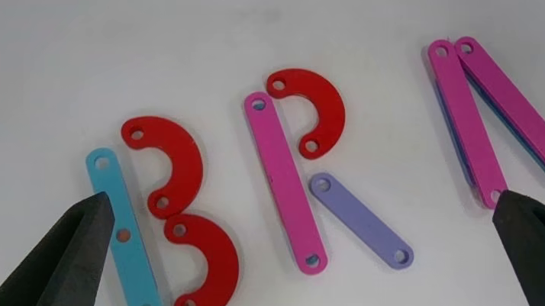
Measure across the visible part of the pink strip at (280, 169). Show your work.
Actual span ≈ 13.2 cm
Edge pixels: (254, 92), (316, 273)
Apparent span = √((316 − 254)² + (273 − 92)²) = 191 px
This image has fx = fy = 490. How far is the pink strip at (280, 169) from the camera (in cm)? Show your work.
Distance from the camera = focal length × actual span ÷ apparent span = 490 × 13.2 ÷ 191 = 33.9 cm
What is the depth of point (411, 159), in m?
0.351
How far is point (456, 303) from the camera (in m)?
0.334
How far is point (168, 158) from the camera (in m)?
0.337
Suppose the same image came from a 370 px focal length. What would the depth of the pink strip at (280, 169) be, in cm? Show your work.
Distance from the camera = focal length × actual span ÷ apparent span = 370 × 13.2 ÷ 191 = 25.6 cm
